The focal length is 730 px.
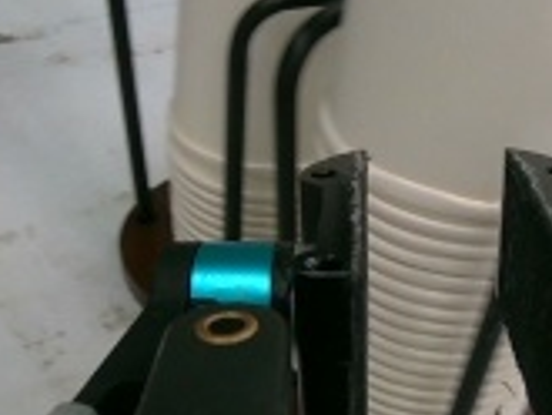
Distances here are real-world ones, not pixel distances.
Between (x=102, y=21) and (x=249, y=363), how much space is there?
0.459 meters

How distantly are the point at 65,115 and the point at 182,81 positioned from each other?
162mm

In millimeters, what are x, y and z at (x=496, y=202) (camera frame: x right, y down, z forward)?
(48, -1, 155)

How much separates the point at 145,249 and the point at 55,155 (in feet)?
0.322

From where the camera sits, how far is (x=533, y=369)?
97 mm

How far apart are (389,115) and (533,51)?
0.032 m

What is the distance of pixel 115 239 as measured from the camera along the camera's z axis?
1.039 feet

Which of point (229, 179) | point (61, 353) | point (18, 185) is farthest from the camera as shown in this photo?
point (18, 185)

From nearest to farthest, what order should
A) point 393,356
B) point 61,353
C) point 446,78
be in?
point 446,78
point 393,356
point 61,353

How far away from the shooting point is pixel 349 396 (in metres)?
0.085

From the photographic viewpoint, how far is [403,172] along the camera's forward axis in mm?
156

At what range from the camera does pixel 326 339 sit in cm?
8.2

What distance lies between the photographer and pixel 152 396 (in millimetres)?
62

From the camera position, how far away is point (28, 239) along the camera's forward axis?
0.315 metres

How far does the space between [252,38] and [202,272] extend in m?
0.149

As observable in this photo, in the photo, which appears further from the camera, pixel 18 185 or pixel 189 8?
pixel 18 185

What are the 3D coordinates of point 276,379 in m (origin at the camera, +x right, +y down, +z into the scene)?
(0.000, 0.015, 0.063)

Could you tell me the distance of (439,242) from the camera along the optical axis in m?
0.161

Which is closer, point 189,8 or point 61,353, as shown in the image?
point 189,8

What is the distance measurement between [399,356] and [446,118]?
2.66 inches

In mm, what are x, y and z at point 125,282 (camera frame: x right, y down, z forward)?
(-58, 30, 294)

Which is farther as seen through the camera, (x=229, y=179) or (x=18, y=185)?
(x=18, y=185)

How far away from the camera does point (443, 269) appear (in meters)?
0.165
